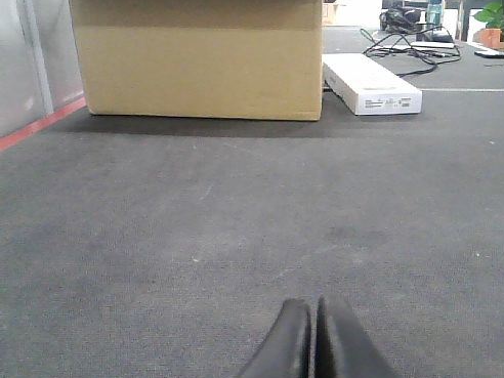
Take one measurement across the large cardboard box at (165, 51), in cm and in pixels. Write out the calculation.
True span ≈ 45.2 cm
Endpoints: (77, 51), (322, 51)
Apparent span = 322 − 77 = 245 px
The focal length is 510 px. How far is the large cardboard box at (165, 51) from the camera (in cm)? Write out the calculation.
Depth = focal length × true span / apparent span = 510 × 45.2 / 245 = 94.1 cm
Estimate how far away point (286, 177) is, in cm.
70.8
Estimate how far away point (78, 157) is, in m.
0.772
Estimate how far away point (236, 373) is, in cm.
35.0
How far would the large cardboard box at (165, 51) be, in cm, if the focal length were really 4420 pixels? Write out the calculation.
Depth = focal length × true span / apparent span = 4420 × 45.2 / 245 = 815.4 cm
